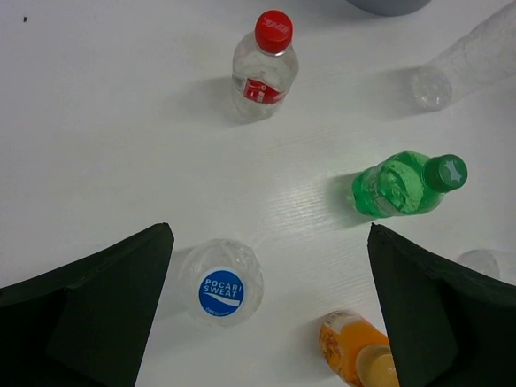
1. Suppose the picture is mirrored top-to-bottom. Is the red-capped bottle at <265, 64> then to the right or left of the green bottle at <407, 184>?
left
2. Suppose the frame gets spun around a half turn. Would the red-capped bottle at <265, 64> then be to the left or right of the orange bottle at <356, 352>?
right
3. Which side of the orange bottle at <356, 352> do I put my fingers on to slide it farther from the gripper, right or left, in the camera view?
left
4. Of two statements, 'the green bottle at <407, 184> is left of the centre' and 'the green bottle at <407, 184> is right of the centre', which is true, the first or the second?
the second
